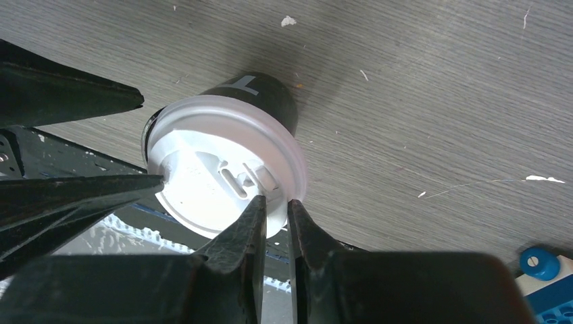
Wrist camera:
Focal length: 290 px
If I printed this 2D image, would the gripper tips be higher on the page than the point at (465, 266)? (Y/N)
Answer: Y.
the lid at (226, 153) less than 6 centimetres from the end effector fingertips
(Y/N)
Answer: Y.
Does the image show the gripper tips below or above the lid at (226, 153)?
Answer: Below.
